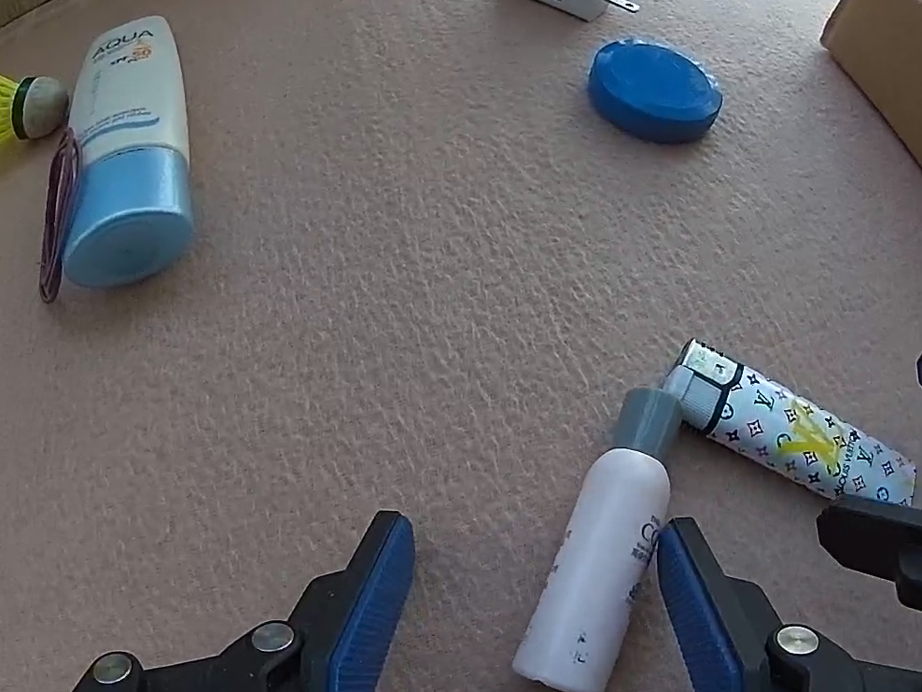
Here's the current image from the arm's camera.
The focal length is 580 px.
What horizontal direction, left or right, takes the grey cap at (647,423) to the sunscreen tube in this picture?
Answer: left
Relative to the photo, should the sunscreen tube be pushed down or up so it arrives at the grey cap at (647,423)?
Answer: down
